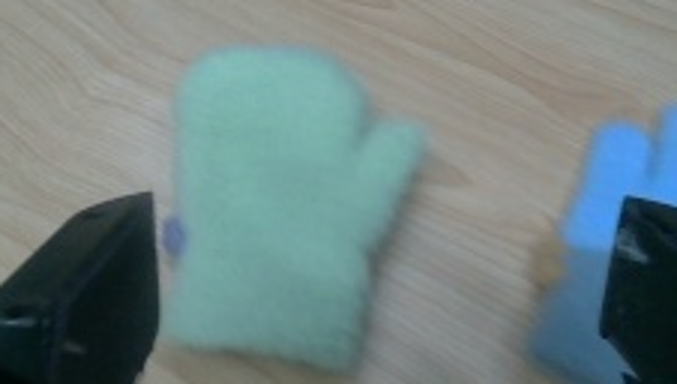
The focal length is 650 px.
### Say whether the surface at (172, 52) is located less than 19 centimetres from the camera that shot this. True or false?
False

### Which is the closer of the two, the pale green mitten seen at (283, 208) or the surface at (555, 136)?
Looks like the pale green mitten seen at (283, 208).

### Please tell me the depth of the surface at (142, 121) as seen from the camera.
I'd say 24.7 centimetres.

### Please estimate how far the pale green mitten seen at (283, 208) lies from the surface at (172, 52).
Roughly 10.0 centimetres in a straight line.

